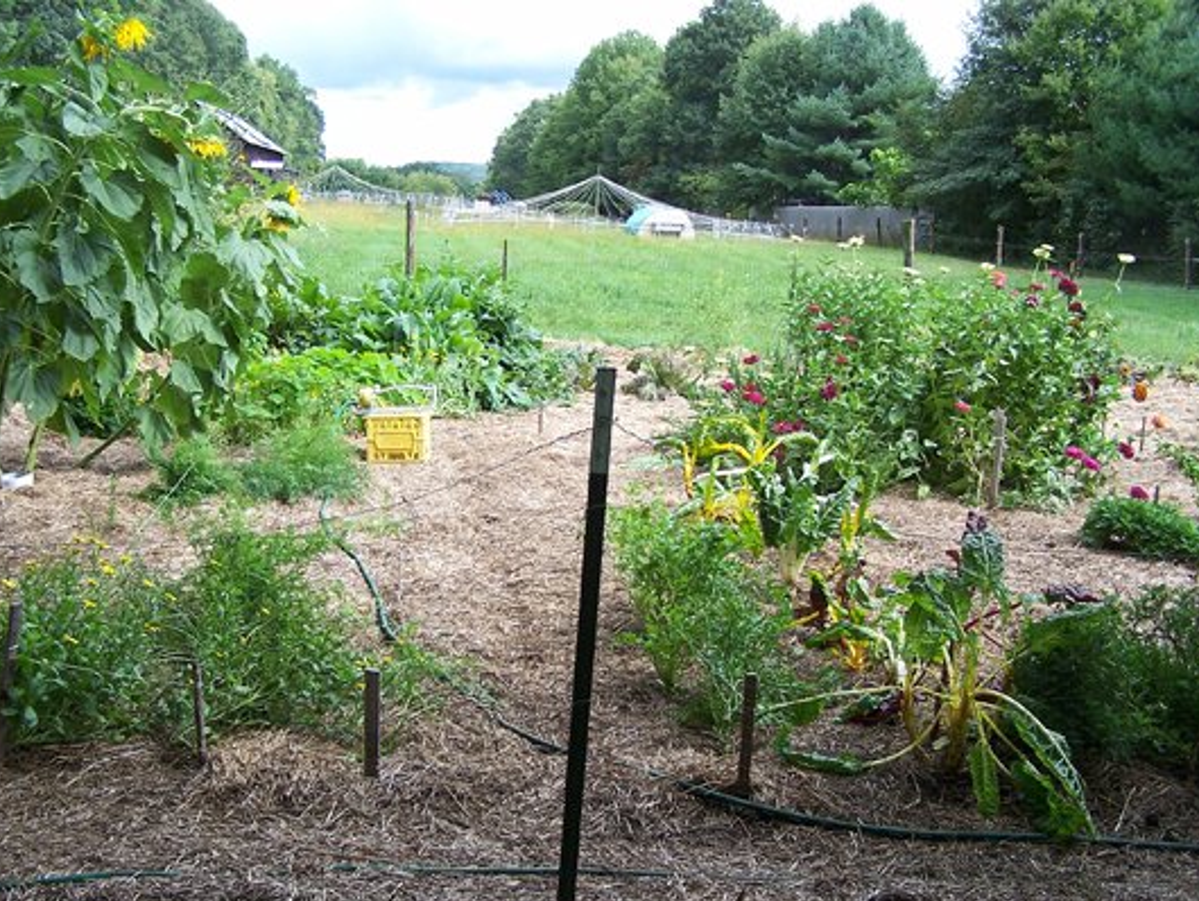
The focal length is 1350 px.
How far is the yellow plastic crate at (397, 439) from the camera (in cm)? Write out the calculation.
Edge pixels: (364, 434), (430, 434)
Actual size ≈ 29.5 cm
Apparent size = 430 - 364 = 66 px
Depth = focal length × actual size / apparent size = 1350 × 29.5 / 66 = 603.4 cm
